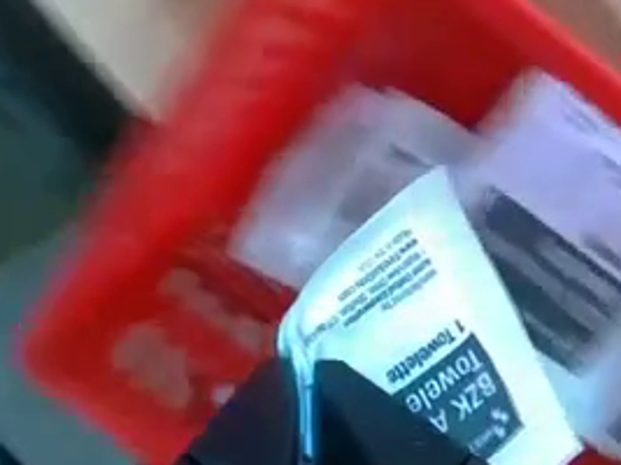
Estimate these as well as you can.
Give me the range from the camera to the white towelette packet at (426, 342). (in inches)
3.9 in
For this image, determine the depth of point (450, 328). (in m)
0.100 m
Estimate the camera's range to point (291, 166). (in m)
0.155 m
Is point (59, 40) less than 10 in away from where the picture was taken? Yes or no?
Yes
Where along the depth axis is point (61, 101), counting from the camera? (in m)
0.175 m
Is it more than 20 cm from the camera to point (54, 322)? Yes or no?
No
